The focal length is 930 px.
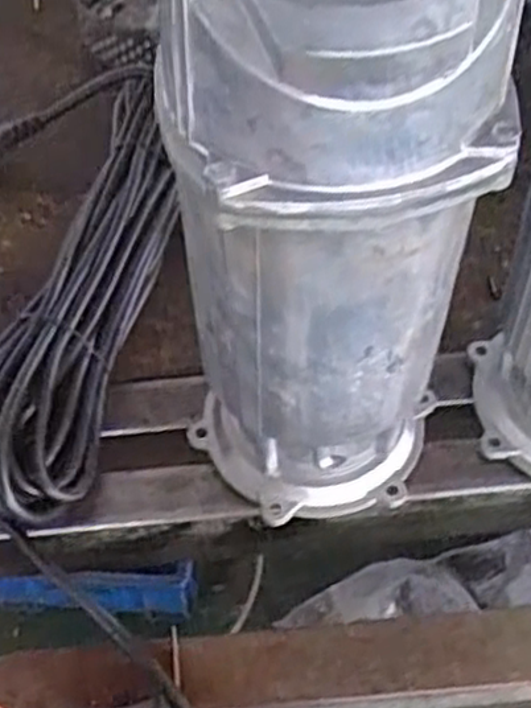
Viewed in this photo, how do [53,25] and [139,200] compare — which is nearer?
[139,200]

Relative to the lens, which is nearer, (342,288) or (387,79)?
(387,79)

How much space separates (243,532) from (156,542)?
2.00 inches

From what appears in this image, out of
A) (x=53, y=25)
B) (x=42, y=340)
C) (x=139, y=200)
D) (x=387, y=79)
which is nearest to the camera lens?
(x=387, y=79)

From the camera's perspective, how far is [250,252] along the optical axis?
14.48 inches

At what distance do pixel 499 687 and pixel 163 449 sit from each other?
229 millimetres

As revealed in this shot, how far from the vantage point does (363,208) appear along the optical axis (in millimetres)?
332

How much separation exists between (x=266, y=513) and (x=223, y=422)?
0.061m

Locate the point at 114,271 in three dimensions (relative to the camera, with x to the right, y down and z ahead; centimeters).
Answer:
(-9.2, -4.9, 57.7)

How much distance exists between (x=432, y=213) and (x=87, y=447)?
0.863 ft

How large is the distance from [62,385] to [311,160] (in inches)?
10.06

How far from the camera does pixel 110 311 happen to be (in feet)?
1.866

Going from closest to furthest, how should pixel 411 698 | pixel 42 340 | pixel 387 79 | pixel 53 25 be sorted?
pixel 387 79
pixel 411 698
pixel 42 340
pixel 53 25

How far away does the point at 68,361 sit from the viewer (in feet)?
1.741

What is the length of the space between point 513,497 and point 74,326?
0.270m

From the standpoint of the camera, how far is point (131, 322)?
0.586 m

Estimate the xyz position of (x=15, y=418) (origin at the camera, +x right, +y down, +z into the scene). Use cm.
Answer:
(-13.3, 3.5, 49.4)

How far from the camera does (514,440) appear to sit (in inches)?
21.49

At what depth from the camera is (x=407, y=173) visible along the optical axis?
33.0 cm

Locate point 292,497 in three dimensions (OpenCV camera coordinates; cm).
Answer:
(1.5, 8.0, 51.5)

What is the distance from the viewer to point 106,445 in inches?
21.52

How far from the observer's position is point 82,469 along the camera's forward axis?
51.6 cm

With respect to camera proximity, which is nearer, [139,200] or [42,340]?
[42,340]
